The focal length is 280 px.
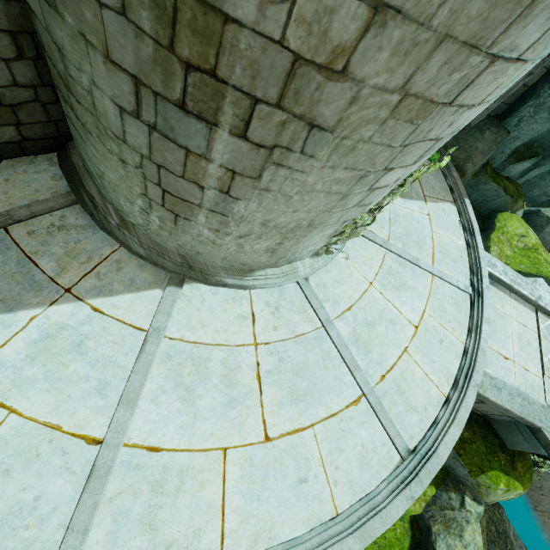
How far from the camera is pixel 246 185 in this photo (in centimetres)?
287

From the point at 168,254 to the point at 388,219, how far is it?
216 inches

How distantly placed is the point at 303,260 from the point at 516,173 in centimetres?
975

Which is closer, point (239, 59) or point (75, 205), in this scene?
point (239, 59)

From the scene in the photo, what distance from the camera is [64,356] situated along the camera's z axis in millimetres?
3680

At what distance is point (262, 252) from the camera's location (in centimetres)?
431

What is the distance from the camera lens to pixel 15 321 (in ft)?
11.9

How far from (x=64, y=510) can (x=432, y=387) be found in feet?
20.4

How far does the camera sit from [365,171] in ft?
9.45

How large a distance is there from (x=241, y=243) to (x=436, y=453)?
5072 millimetres

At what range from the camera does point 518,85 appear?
7.37m

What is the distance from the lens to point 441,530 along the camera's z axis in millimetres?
6766

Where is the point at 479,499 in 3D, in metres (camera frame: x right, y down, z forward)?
(5.29, 5.83, 7.13)

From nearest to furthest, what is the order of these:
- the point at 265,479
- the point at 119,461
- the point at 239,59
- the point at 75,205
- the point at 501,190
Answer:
the point at 239,59
the point at 119,461
the point at 265,479
the point at 75,205
the point at 501,190

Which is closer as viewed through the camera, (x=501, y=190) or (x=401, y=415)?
(x=401, y=415)

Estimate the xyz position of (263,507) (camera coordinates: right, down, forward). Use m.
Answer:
(-0.16, 3.27, 3.87)

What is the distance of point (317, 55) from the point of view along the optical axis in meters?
1.76

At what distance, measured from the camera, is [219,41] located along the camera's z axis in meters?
1.77

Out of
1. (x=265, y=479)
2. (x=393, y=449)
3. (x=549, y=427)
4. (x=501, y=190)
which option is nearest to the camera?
(x=265, y=479)

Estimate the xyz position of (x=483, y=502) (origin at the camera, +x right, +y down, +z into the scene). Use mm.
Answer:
(5417, 5909, 7148)

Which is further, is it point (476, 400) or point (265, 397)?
point (476, 400)

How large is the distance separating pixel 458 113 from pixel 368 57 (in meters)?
1.30

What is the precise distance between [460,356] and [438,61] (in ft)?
20.7
